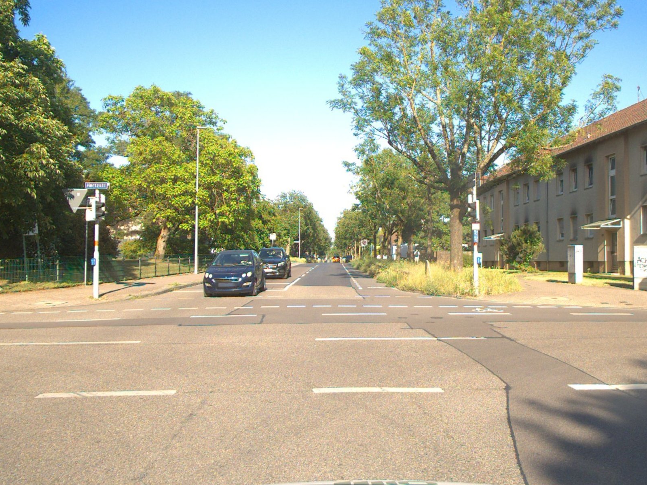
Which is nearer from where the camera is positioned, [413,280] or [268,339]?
[268,339]

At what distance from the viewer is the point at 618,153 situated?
33.1 m

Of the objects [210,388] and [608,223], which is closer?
[210,388]

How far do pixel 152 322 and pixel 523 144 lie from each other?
583 inches

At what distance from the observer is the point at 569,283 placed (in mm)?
24976

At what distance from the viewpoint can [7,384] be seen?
764cm

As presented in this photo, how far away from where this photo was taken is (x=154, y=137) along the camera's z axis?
45894 mm

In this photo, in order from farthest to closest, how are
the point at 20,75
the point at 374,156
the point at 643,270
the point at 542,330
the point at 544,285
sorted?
1. the point at 374,156
2. the point at 544,285
3. the point at 643,270
4. the point at 20,75
5. the point at 542,330

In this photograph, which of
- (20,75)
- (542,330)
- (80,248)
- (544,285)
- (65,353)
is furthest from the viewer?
(80,248)

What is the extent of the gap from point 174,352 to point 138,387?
101 inches

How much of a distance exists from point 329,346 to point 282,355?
0.98 meters

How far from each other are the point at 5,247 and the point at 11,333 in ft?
53.4

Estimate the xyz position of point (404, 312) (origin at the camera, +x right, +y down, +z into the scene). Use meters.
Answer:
(1.90, 1.56, 15.34)

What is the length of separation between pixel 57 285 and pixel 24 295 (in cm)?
171

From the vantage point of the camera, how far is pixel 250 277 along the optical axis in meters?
21.0

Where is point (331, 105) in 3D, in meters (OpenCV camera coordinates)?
(0.34, -5.49, 27.45)

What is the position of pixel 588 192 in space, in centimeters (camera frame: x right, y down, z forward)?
(1531, -277, 3712)

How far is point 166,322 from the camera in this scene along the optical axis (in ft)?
45.5

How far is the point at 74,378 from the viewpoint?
7863 mm

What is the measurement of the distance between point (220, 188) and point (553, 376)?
1481 inches

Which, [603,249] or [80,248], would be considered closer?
[80,248]

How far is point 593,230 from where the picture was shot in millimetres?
37062

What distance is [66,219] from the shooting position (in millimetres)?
26817
